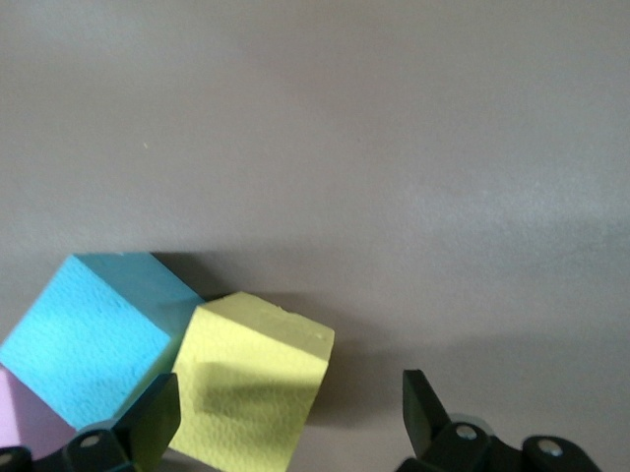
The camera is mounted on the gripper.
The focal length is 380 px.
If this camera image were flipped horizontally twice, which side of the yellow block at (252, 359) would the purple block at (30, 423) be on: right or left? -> left
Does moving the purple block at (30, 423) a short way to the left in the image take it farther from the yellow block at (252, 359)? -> yes
